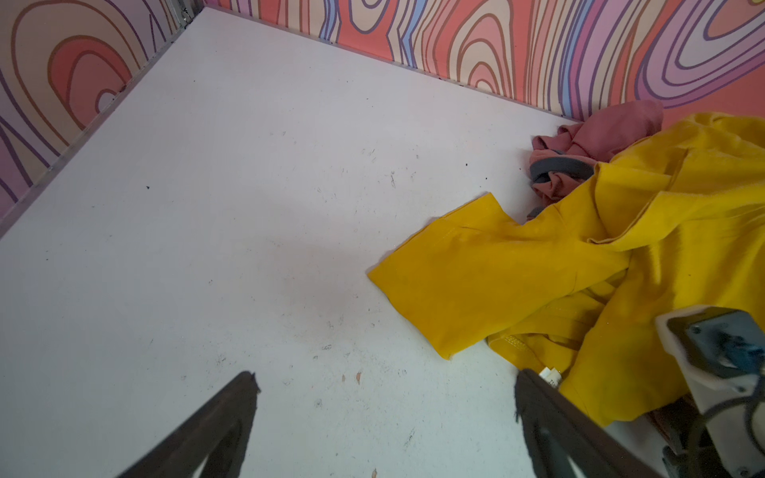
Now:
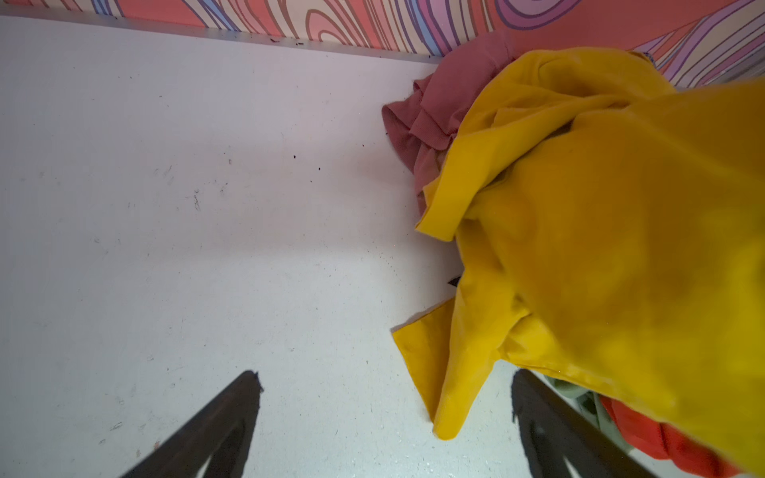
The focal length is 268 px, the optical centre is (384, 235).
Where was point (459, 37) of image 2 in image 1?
[592, 104]
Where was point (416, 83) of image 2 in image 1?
[564, 127]
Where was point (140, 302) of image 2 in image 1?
[349, 248]
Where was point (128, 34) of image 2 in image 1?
[344, 54]
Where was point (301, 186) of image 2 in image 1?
[473, 188]
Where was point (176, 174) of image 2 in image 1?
[377, 156]
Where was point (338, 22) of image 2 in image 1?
[497, 75]
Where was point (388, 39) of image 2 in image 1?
[531, 95]
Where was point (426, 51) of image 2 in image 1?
[559, 111]
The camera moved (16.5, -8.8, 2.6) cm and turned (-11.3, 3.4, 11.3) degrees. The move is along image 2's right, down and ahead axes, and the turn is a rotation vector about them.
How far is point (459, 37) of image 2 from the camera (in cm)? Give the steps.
In image 1: (592, 104)
Lens distortion: small, but non-square pixels can throw off triangulation
Depth by eye ~ 39.6 cm
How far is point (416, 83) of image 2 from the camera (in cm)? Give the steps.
In image 1: (564, 127)
Lens distortion: small, but non-square pixels can throw off triangulation
Depth by eye ~ 35.5 cm
